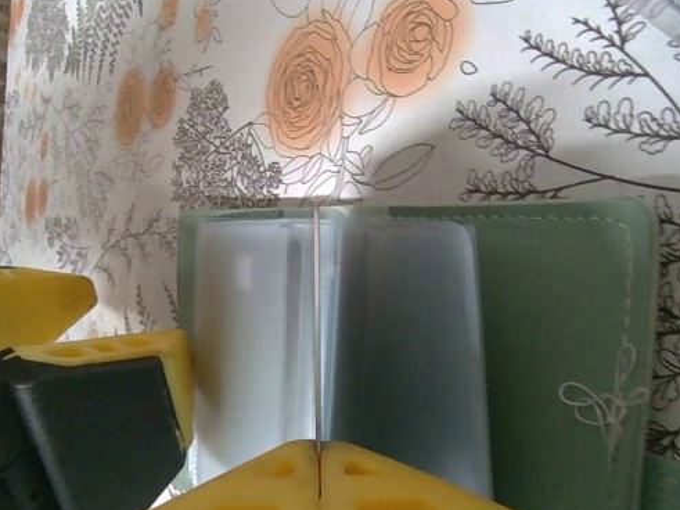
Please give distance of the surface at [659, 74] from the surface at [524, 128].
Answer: about 2.5 cm
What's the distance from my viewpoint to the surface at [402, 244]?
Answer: about 12.0 cm
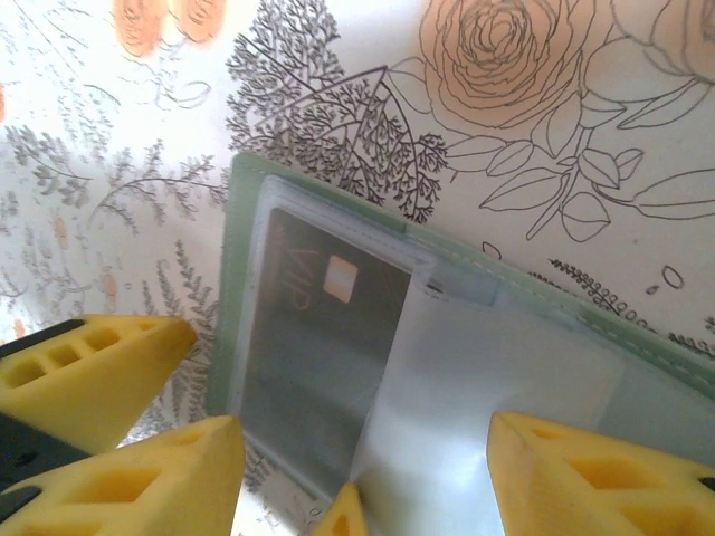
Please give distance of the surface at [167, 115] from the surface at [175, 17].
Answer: about 3.4 cm
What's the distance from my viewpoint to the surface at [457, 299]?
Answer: about 10.2 cm
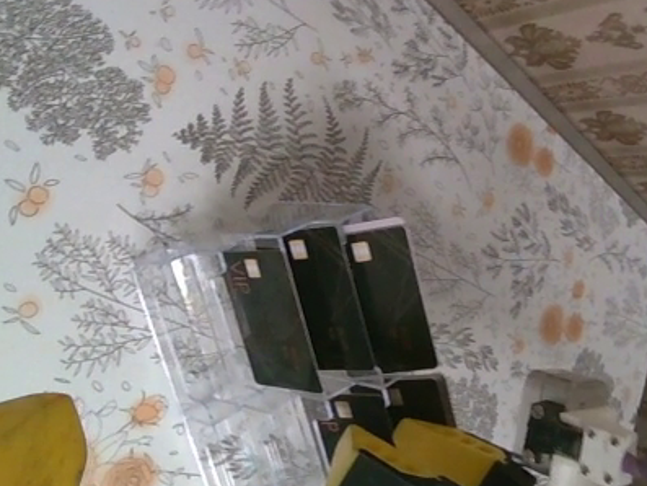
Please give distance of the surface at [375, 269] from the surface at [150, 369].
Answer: about 14.4 cm
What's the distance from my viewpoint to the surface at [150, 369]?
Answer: about 38.3 cm
